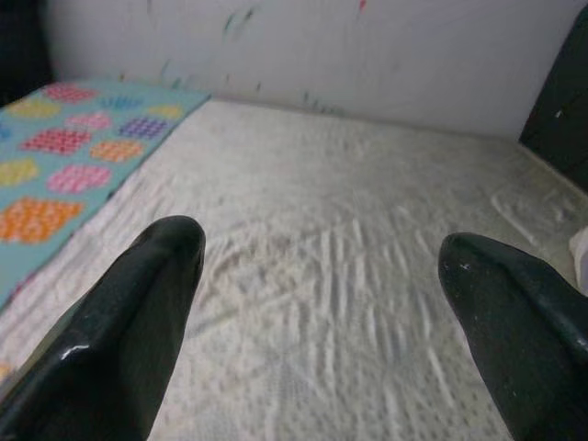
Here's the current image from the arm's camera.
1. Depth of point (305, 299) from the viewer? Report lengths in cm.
58.7cm
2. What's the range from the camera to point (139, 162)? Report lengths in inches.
35.9in
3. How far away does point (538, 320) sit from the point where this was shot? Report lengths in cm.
6.5cm
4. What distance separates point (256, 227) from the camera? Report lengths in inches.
29.1in
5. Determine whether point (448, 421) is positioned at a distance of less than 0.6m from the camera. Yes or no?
yes
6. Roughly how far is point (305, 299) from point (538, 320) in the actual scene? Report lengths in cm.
53.3cm
